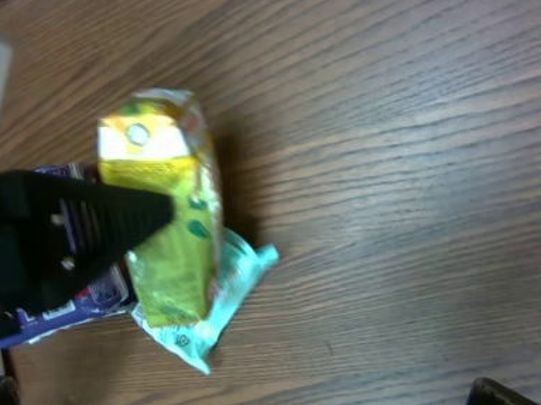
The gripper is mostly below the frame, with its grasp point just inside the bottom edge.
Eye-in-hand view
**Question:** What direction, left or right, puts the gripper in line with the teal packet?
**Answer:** left

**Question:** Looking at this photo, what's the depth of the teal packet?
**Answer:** about 340 millimetres

